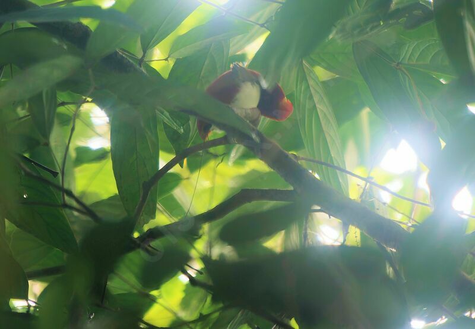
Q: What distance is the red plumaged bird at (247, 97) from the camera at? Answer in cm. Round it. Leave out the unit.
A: 90
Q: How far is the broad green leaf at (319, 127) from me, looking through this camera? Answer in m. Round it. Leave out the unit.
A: 0.75
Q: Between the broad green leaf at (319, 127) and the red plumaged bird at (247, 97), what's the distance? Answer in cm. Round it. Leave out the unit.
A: 17
